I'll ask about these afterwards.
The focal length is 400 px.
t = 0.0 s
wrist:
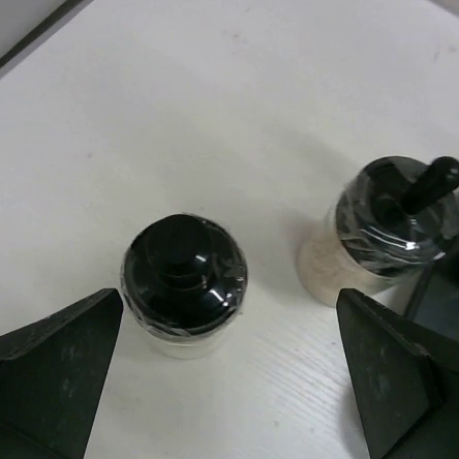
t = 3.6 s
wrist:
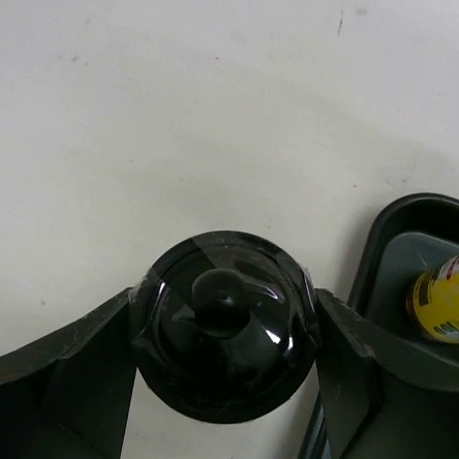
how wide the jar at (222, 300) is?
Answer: About 5.7 cm.
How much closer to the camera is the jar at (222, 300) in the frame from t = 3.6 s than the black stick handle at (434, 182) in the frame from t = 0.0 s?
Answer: 7.7 cm.
